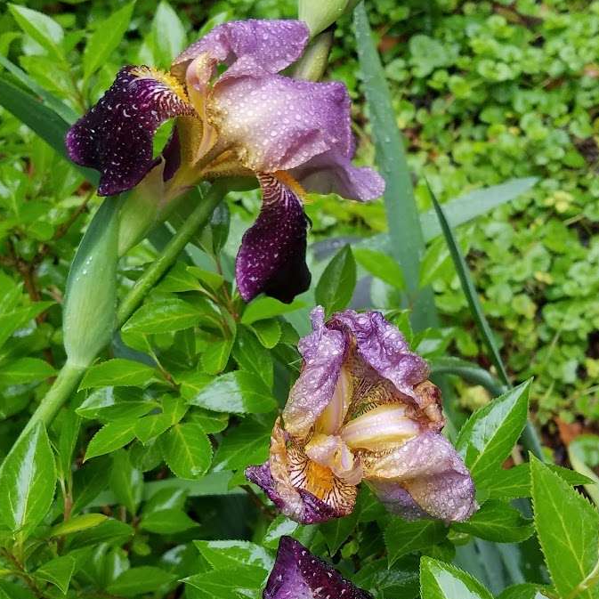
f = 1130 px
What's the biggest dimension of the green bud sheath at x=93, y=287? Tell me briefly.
5.7 cm end to end.
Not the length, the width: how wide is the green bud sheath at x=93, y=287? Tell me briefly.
1.7 cm wide.
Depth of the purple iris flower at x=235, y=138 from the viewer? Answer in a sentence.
It's roughly 35.2 cm from the lens.
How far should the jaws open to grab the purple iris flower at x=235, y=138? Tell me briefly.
Around 8.9 cm across.
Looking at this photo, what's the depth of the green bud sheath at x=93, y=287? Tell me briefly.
Approximately 36.4 cm.
